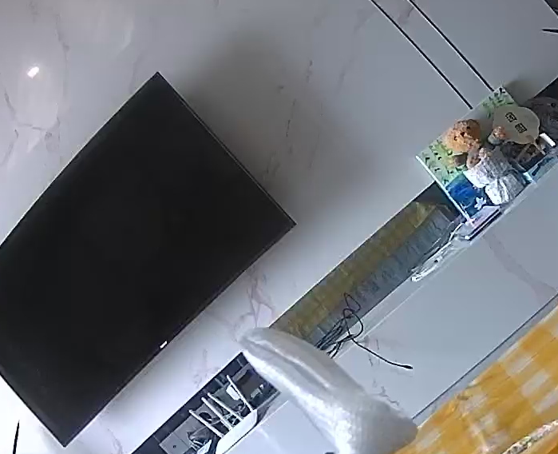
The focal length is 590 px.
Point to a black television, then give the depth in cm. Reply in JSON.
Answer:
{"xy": [117, 251], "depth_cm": 191.0}

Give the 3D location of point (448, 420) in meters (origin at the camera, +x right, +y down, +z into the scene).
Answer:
(0.170, 0.194, 0.567)

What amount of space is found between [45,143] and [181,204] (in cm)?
60.2

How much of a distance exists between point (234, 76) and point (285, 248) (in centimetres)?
59.7

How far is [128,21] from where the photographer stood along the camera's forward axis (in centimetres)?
197.7

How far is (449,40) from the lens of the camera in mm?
1865

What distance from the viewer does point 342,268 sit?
194.5cm

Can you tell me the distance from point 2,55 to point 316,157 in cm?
125.1

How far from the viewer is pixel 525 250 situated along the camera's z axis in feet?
5.352

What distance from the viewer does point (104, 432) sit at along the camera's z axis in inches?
81.07

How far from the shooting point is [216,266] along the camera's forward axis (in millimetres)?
1877

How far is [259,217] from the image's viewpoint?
1.852m

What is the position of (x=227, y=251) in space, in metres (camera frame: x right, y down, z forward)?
(-0.162, 0.074, 1.870)

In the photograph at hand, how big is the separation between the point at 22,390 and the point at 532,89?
2.055 meters

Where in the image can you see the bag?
(333, 395)

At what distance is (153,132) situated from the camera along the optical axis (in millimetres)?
1873
